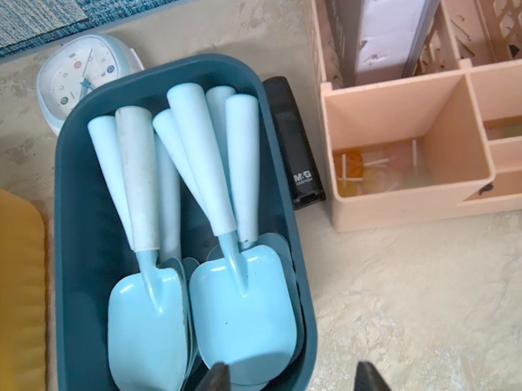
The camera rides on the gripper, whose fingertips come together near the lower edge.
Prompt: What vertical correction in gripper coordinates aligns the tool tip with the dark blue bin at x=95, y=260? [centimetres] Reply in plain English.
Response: In gripper coordinates, the vertical correction needed to align with the dark blue bin at x=95, y=260 is 4.5 centimetres down.

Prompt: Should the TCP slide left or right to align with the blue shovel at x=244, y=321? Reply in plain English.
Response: Aligning the TCP with the blue shovel at x=244, y=321 requires a shift to the left.

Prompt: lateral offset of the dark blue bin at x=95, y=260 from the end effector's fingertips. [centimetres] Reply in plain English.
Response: The left/right gap between the gripper fingers and the dark blue bin at x=95, y=260 measures 15.4 centimetres left.

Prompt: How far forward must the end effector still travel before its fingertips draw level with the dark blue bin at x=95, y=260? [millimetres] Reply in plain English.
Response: The forward distance from the fingertips along the gripper's pointing direction to the dark blue bin at x=95, y=260 is 131 millimetres.

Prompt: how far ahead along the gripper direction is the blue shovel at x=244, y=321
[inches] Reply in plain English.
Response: The approach-axis offset between the TCP and the blue shovel at x=244, y=321 is 4.0 inches.

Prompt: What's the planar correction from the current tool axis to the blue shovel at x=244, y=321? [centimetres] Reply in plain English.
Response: The alignment correction needed for the blue shovel at x=244, y=321 in gripper coordinates is 3.6 centimetres left and 7.5 centimetres down.

